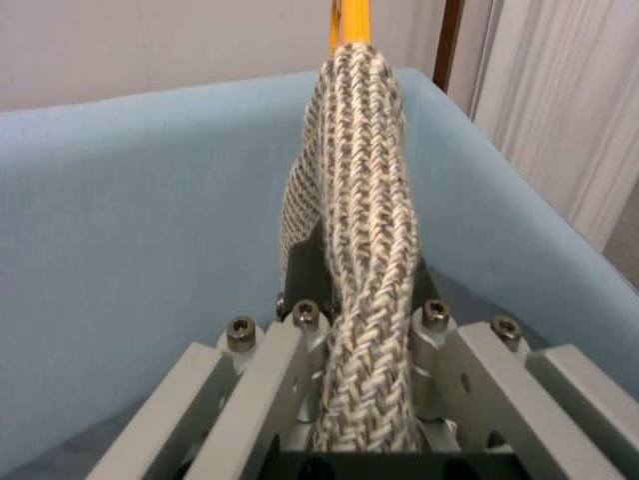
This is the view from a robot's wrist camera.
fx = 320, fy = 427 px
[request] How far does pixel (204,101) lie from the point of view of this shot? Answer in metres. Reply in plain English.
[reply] From where the picture was taken, pixel (204,101) is about 0.539 m away.
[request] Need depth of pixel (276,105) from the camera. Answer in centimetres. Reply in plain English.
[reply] Pixel (276,105) sits 60.1 cm from the camera.
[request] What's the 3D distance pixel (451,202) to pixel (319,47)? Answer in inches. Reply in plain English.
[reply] The straight-line distance between pixel (451,202) and pixel (319,47) is 16.7 in.
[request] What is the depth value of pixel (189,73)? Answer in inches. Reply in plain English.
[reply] The distance between the lens and pixel (189,73) is 24.4 in.
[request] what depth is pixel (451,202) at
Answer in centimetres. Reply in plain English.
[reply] The z-distance from the camera to pixel (451,202) is 78.8 cm.
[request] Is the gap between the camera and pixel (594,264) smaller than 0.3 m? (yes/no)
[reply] no
